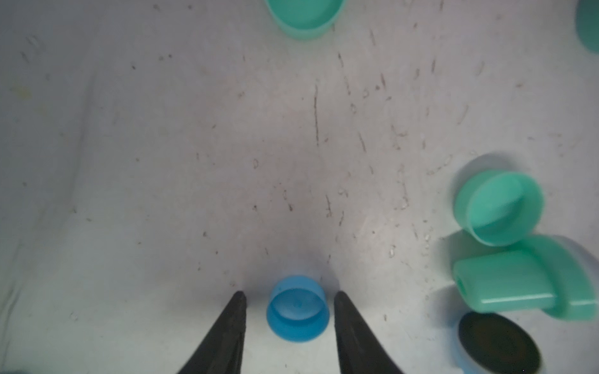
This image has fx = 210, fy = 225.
**Question:** If you stretched a string from the table at (141, 143) straight to point (324, 25), how long would it be (cm)?
**Answer:** About 7.8 centimetres

**Question:** Tell me the distance from the viewpoint to the table at (141, 143). Answer in cm.
**Answer:** About 8.1 centimetres

**Question:** Calculate the distance from point (458, 221) to point (150, 123). Answer in cm.
**Answer:** About 12.6 centimetres

**Question:** Does the camera see point (95, 342) at a greater distance than point (324, 25)? Answer yes or no.
**Answer:** Yes

**Question:** How far is point (416, 314) from me, looking through this camera (cm)?
**Answer:** About 10.1 centimetres

